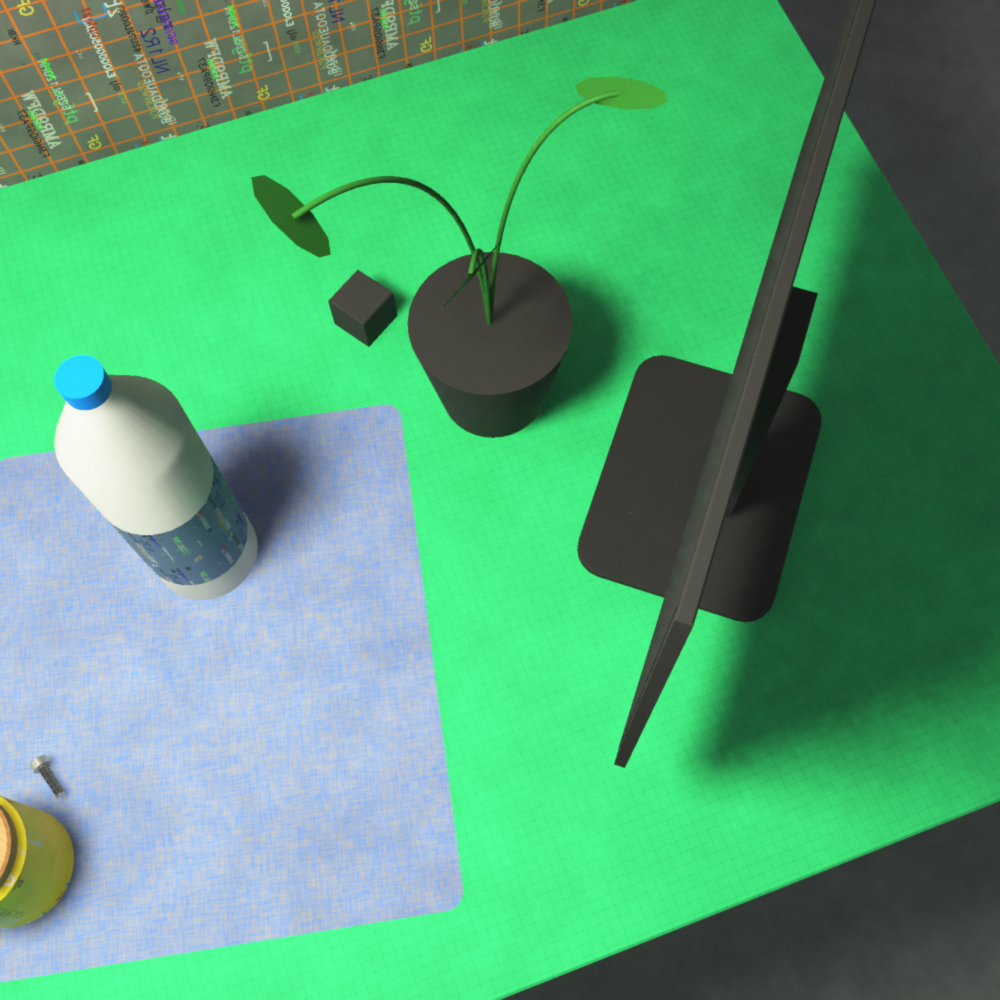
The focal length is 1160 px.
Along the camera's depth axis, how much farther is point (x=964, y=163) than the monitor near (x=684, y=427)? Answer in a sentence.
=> I'd say 49.5 inches.
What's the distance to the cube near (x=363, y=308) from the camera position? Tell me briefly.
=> 41.0 inches from the camera.
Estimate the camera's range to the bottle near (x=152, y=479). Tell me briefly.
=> Approximately 30.3 inches.
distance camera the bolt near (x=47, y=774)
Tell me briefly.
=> 36.1 inches or so.
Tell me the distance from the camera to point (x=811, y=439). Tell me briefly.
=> Maybe 40.1 inches.
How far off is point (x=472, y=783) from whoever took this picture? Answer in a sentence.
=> Its depth is about 36.2 inches.
